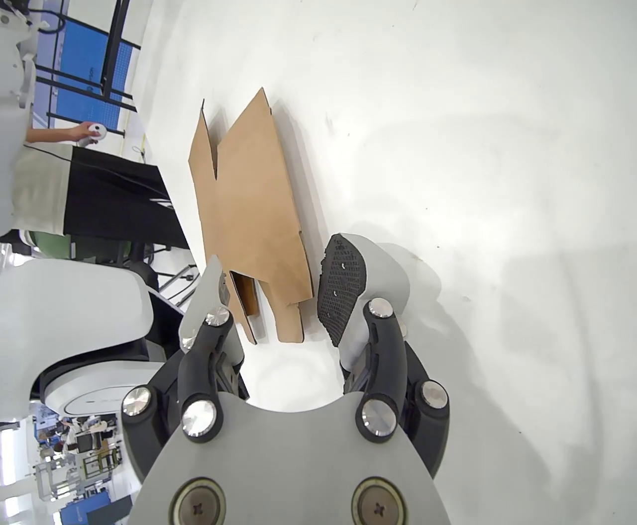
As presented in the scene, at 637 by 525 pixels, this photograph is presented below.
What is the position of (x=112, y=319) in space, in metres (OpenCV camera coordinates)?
(-0.297, 0.106, 0.355)

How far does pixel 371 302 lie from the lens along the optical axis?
0.088m

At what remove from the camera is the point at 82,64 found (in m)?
2.090

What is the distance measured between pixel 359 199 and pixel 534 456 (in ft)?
0.502

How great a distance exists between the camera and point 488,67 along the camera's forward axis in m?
0.099

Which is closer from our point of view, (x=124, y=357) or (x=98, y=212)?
(x=124, y=357)

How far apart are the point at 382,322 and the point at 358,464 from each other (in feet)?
0.137

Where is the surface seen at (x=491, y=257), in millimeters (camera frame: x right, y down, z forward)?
(83, 3, 103)

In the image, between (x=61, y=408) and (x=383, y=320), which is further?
(x=61, y=408)

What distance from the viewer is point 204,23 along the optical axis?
295mm

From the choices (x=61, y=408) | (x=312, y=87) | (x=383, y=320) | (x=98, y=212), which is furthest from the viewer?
(x=98, y=212)

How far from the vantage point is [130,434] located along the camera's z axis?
5.9 centimetres

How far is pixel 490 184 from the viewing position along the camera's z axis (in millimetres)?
102

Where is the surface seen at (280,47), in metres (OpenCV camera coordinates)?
(-0.022, -0.171, 0.194)

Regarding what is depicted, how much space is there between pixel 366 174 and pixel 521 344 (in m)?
0.116

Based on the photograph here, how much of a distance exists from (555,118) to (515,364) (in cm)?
10.4

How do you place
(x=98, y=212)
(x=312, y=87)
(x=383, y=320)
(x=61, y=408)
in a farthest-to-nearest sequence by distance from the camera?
1. (x=98, y=212)
2. (x=61, y=408)
3. (x=312, y=87)
4. (x=383, y=320)

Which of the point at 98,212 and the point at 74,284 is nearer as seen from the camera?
the point at 74,284

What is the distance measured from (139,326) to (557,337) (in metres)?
0.481

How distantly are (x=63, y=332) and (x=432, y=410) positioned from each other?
0.436 metres

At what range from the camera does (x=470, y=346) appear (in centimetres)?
11.0

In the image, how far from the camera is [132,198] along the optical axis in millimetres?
990

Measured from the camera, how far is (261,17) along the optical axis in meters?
0.210
